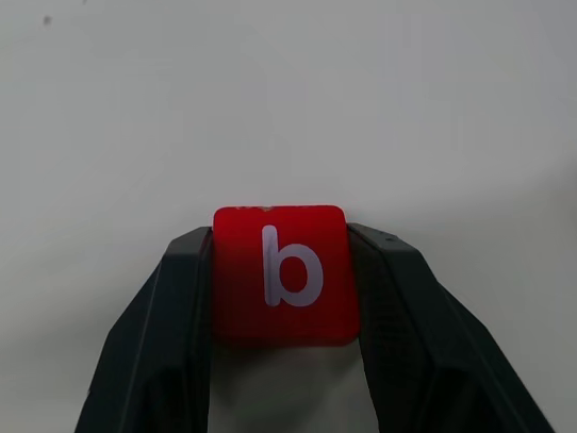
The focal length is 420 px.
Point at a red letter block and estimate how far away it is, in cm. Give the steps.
Pixel: (285, 270)
Edge pixels: (284, 207), (287, 346)
Apparent size = √((287 − 284)² + (346 − 207)²) = 139 px
Physical size ≈ 3.0 cm
Depth = focal length × physical size / apparent size = 420 × 3.0 / 139 = 9.1 cm
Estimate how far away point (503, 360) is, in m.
0.061
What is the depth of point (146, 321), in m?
0.065
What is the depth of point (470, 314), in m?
0.066
